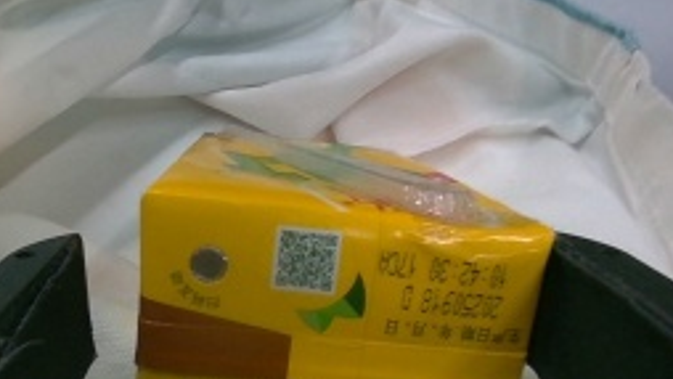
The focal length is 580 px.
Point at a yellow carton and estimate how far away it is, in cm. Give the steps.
Position in the image: (343, 274)
Edge pixels: (145, 276), (533, 309)
Span in the image = √((533 − 145)² + (309 − 276)²) = 389 px
Physical span ≈ 5.4 cm
Distance from the camera = focal length × physical span / span in the image = 580 × 5.4 / 389 = 8.1 cm
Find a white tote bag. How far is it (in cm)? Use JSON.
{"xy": [109, 33], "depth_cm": 22.0}
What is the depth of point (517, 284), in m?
0.078
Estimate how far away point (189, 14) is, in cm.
23.9
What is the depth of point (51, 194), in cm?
22.4
